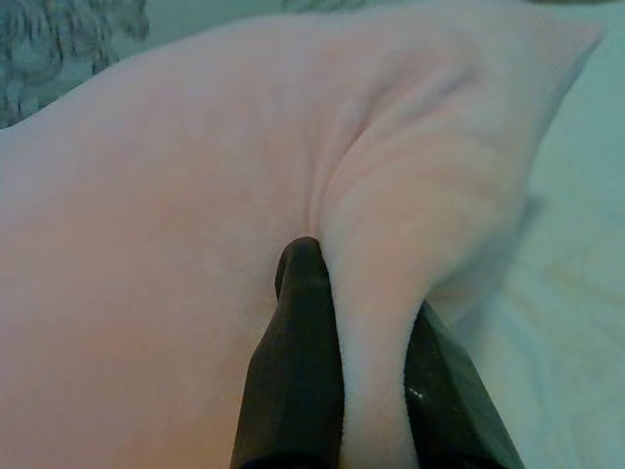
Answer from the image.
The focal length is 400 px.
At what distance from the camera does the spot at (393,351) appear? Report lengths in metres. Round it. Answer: Approximately 0.06 m
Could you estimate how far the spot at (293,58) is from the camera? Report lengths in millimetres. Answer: Approximately 129 mm
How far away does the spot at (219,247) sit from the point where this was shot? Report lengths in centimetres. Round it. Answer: Approximately 10 cm
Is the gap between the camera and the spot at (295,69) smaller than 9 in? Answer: Yep
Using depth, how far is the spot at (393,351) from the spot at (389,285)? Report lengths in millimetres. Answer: Approximately 11 mm
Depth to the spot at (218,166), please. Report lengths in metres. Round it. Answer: Approximately 0.11 m
